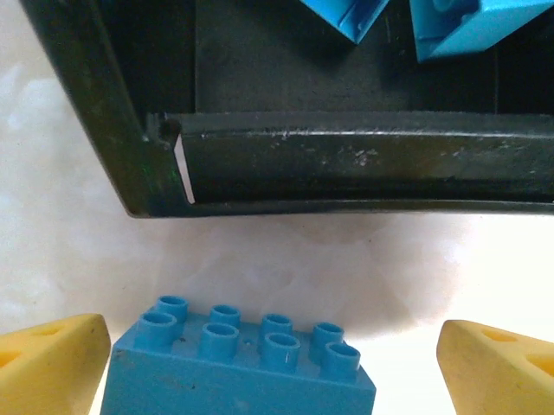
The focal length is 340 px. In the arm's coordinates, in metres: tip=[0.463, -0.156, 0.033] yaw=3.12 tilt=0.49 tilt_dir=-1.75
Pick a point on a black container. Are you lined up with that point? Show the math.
Black container: pixel (295, 118)
Where the gripper would land: (274, 334)
Gap right in the image ≈ 0.001 m
Gap up in the image ≈ 0.051 m
Image right, in the arm's axes = (cos(yaw), sin(yaw)) = (cos(3.12), sin(3.12)) = (-1.000, 0.022)
Image up, in the arm's axes = (-sin(yaw), cos(yaw)) = (-0.022, -1.000)
Move = gap right × image right + gap up × image up = 0.001 × (-1.000, 0.022) + 0.051 × (-0.022, -1.000) = (-0.002, -0.051) m
New position = tip + move = (0.463, -0.156) + (-0.002, -0.051) = (0.461, -0.207) m
Length of the move = √((-0.002)² + (-0.051)²) = 0.051 m
Lined up (within 0.02 m)? 0.051 ≥ 0.02, so no
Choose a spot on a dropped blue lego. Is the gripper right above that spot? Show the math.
Dropped blue lego: pixel (182, 362)
Where the gripper would land: (274, 334)
Gap right in the image ≈ -0.023 m
Gap up in the image ≈ -0.001 m
Image right, in the arm's axes = (cos(yaw), sin(yaw)) = (cos(3.12), sin(3.12)) = (-1.000, 0.022)
Image up, in the arm's axes = (-sin(yaw), cos(yaw)) = (-0.022, -1.000)
Move = gap right × image right + gap up × image up = -0.023 × (-1.000, 0.022) + (-0.001) × (-0.022, -1.000) = (0.023, 0.000) m
New position = tip + move = (0.463, -0.156) + (0.023, 0.000) = (0.486, -0.156) m
Length of the move = √(0.023² + 0.000²) = 0.023 m
Lined up (within 0.02 m)? 0.023 ≥ 0.02, so no
